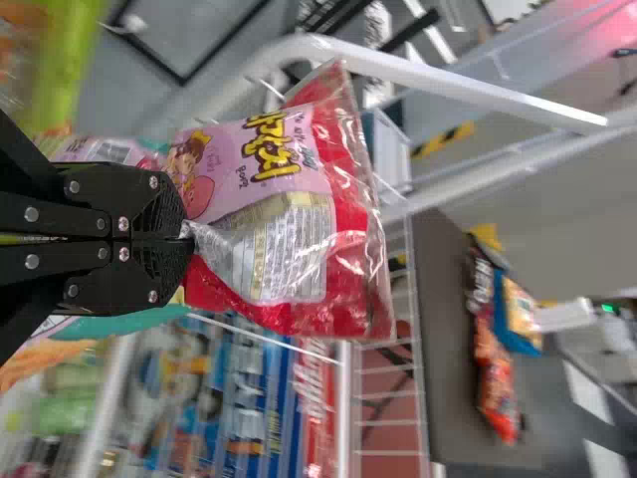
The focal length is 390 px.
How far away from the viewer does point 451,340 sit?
3.570 feet

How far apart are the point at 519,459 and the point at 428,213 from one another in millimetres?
797

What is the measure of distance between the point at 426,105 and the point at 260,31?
104.9 cm

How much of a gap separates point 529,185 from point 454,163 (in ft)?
1.50

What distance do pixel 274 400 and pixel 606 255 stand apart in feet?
5.50

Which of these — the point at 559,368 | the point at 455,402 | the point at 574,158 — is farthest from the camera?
the point at 559,368

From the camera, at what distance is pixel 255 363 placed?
0.42m

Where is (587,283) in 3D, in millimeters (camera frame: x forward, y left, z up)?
(1765, -1202, -212)

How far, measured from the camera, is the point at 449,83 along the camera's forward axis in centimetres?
32.4

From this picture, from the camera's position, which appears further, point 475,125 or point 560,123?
point 475,125

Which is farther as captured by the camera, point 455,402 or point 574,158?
point 574,158

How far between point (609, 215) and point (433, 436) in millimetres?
1057

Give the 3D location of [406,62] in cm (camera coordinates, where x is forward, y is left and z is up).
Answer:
(32.0, -6.9, 14.3)

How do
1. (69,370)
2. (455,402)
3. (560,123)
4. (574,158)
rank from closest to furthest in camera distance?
(560,123)
(69,370)
(455,402)
(574,158)

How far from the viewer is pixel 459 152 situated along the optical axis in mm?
1907

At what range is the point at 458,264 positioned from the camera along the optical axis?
51.49 inches

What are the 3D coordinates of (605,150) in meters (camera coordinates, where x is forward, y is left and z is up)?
(1.368, -0.995, 0.303)

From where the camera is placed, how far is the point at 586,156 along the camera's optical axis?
4.590 ft

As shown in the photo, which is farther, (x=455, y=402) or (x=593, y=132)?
(x=455, y=402)

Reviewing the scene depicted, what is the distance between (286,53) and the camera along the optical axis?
12.09 inches

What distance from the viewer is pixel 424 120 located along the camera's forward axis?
209.9 centimetres

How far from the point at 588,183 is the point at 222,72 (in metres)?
1.67

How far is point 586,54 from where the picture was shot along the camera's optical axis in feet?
5.14
